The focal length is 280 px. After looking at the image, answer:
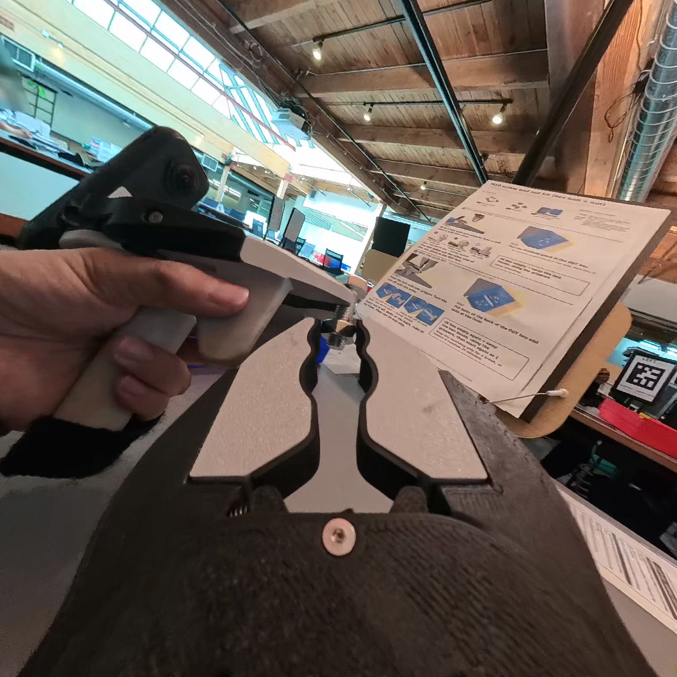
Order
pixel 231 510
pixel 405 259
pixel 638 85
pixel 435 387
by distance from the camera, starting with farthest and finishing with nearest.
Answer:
pixel 638 85, pixel 405 259, pixel 435 387, pixel 231 510

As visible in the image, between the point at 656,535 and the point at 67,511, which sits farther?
the point at 656,535

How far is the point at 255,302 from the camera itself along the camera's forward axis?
12.7 centimetres

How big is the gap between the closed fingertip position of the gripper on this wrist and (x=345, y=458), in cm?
20.9

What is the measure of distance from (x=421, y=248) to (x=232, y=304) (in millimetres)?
483

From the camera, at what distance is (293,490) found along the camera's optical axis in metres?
0.07

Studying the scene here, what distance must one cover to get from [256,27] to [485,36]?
10.091 feet

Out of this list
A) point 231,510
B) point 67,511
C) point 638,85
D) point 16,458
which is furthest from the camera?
point 638,85

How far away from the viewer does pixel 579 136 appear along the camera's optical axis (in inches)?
107.57

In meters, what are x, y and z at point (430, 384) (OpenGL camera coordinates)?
(0.029, -0.014, -0.089)

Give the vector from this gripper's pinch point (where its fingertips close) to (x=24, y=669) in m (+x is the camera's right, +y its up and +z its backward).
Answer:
(-0.044, -0.054, 0.105)

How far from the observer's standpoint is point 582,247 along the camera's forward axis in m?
0.43

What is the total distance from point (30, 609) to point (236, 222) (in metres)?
4.58

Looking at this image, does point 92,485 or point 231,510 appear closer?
point 231,510

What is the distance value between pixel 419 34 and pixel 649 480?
3719 mm

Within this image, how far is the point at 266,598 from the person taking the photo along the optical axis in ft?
0.14

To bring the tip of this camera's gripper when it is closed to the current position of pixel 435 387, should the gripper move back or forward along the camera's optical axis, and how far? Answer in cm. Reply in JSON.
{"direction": "back", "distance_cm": 5.7}

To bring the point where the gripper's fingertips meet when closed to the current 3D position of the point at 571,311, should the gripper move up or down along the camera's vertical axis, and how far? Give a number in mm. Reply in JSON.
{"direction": "up", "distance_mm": 27}

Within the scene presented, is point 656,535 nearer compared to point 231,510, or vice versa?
point 231,510

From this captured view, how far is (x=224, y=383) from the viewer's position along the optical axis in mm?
89

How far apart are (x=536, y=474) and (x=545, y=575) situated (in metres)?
0.02

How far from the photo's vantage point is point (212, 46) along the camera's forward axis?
386.1 centimetres

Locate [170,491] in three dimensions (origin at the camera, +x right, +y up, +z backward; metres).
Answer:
(-0.036, -0.032, -0.060)

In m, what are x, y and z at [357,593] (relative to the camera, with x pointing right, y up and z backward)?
(0.003, -0.039, -0.043)

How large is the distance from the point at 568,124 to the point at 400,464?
3947 mm

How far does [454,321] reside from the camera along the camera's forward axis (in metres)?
0.43

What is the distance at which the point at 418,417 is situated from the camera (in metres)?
0.08
